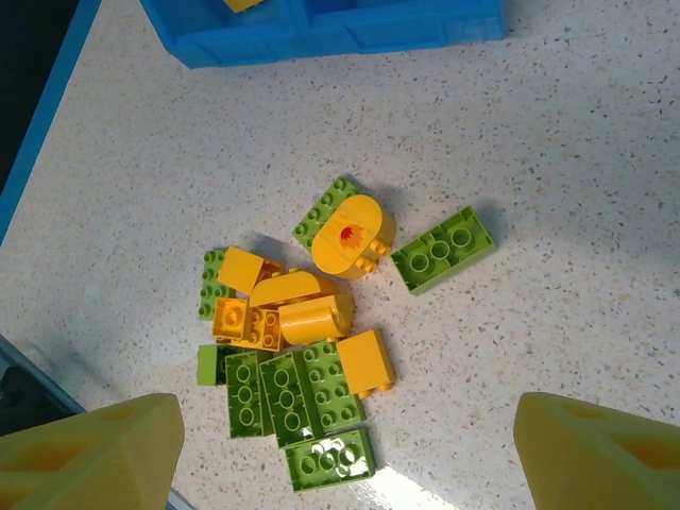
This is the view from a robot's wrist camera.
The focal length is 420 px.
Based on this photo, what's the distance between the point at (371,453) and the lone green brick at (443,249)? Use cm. 15.2 cm
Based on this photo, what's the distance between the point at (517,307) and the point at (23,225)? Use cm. 60.9 cm
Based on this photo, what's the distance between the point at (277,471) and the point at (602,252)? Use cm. 27.8 cm
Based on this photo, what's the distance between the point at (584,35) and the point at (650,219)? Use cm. 13.7 cm
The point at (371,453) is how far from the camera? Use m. 0.292 m
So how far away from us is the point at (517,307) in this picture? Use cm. 27.0 cm
